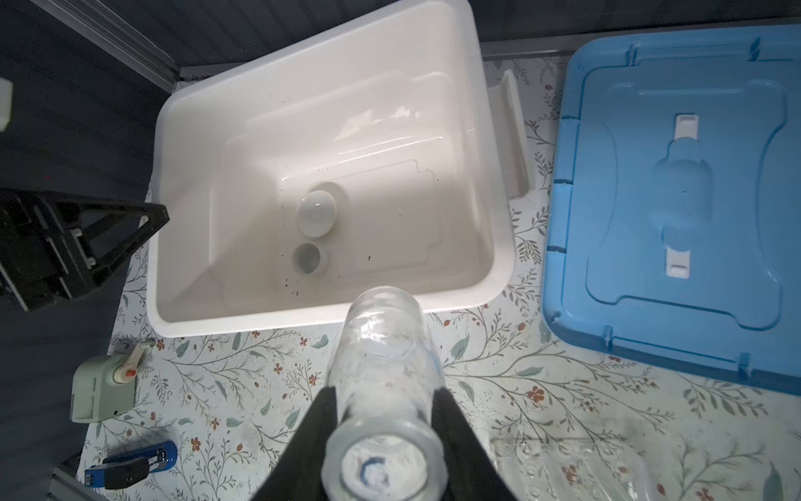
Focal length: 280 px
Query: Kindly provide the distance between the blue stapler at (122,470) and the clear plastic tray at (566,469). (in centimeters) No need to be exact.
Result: ~57 cm
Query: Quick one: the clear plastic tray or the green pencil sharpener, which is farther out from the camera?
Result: the green pencil sharpener
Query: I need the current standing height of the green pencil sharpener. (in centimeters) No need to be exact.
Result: ~6 cm
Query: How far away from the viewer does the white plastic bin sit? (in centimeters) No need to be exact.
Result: ~44 cm
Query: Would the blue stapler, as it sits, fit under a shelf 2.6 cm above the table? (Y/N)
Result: N
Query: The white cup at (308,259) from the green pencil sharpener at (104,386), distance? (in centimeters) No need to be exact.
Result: ~37 cm
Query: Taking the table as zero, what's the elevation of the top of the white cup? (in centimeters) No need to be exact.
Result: ~3 cm
